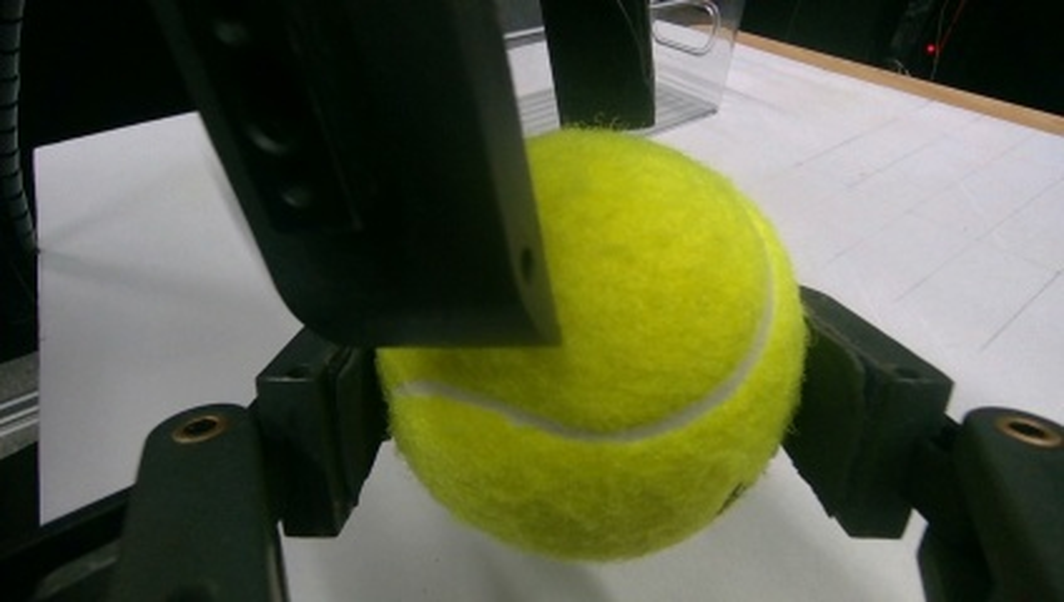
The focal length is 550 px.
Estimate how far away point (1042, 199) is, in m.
0.262
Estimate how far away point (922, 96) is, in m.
0.363
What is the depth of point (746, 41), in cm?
47.2
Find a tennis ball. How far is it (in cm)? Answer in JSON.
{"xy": [585, 445], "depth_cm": 5.2}
